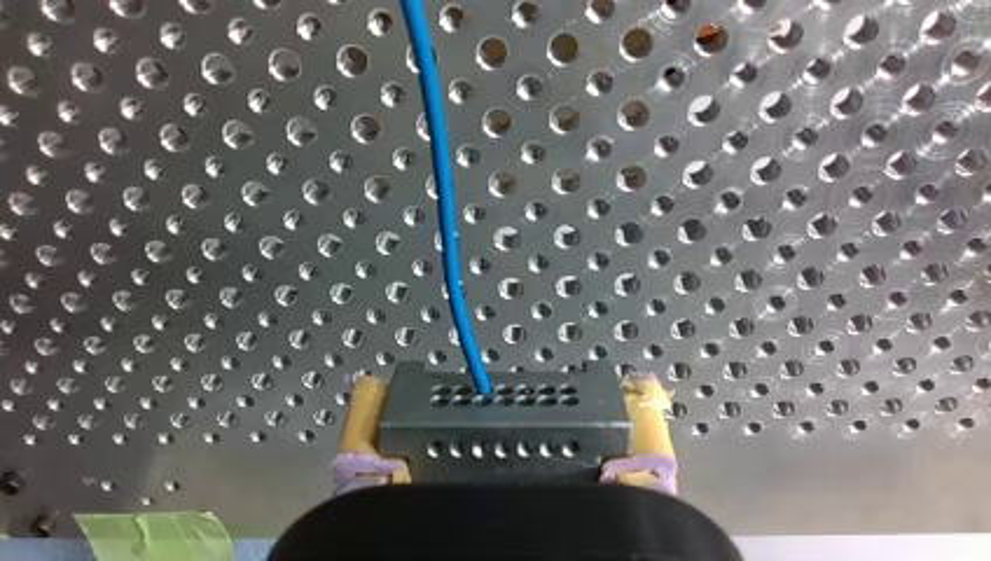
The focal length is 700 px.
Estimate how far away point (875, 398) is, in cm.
26.4
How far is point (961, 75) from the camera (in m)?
0.194
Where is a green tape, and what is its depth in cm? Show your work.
Pixel: (160, 536)
Edge pixels: (87, 536), (227, 536)
Apparent span = 227 − 87 = 140 px
Real span ≈ 6.8 cm
Distance = focal length × real span ÷ apparent span = 700 × 6.8 ÷ 140 = 34.0 cm
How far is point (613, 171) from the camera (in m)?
0.218
